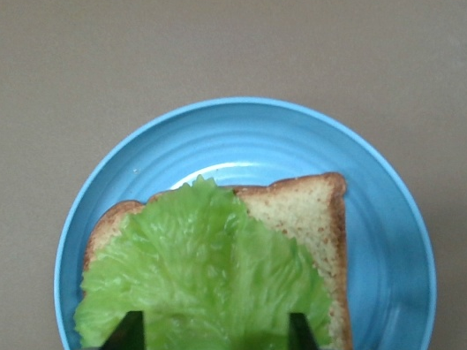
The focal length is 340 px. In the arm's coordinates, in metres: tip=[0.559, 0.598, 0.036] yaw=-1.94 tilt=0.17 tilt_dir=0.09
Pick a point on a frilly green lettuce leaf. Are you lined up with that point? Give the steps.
Frilly green lettuce leaf: pixel (204, 273)
Spot straight below the gripper: (220, 325)
Offset right in the image: about -0.008 m
Offset up in the image: about 0.026 m
Image right, in the arm's axes = (cos(yaw), sin(yaw)) = (cos(-1.94), sin(-1.94)) = (-0.361, -0.933)
Image up, in the arm's axes = (-sin(yaw), cos(yaw)) = (0.933, -0.361)
Move = offset right * image right + offset up * image up = -0.008 * (-0.361, -0.933) + 0.026 * (0.933, -0.361) = (0.027, -0.002) m
New position = tip + move = (0.559, 0.598) + (0.027, -0.002) = (0.586, 0.596) m
Length of the move = sqrt(0.027^2 + (-0.002)^2) = 0.027 m
Lined up (within 0.02 m)? 0.027 >= 0.02, so no
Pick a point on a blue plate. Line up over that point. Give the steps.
Blue plate: pixel (248, 132)
Spot straight below the gripper: (220, 325)
Offset right in the image: about 0.014 m
Offset up in the image: about 0.101 m
Image right, in the arm's axes = (cos(yaw), sin(yaw)) = (cos(-1.94), sin(-1.94)) = (-0.361, -0.933)
Image up, in the arm's axes = (-sin(yaw), cos(yaw)) = (0.933, -0.361)
Move = offset right * image right + offset up * image up = 0.014 * (-0.361, -0.933) + 0.101 * (0.933, -0.361) = (0.089, -0.050) m
New position = tip + move = (0.559, 0.598) + (0.089, -0.050) = (0.648, 0.548) m
Length of the move = sqrt(0.089^2 + (-0.050)^2) = 0.102 m
Lined up to begin with (within 0.02 m)? 0.102 >= 0.02, so no
